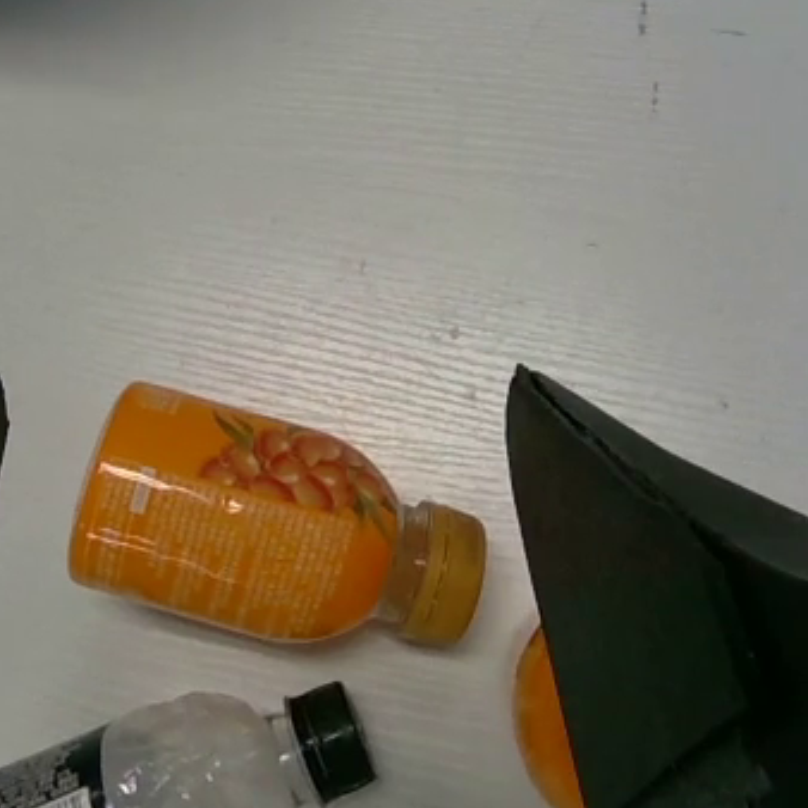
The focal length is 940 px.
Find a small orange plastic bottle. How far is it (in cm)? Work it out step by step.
Position in the image: (252, 524)
Edges: (86, 477), (479, 589)
Size in pixels = √((479 − 86)² + (589 − 477)²) = 409 px
True size ≈ 11.6 cm
Distance = focal length × true size / size in pixels = 940 × 11.6 / 409 = 26.7 cm
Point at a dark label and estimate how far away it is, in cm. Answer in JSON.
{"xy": [39, 802], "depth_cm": 25.6}
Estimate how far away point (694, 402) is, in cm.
30.6
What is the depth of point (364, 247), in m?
0.34
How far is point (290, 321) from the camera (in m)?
0.34
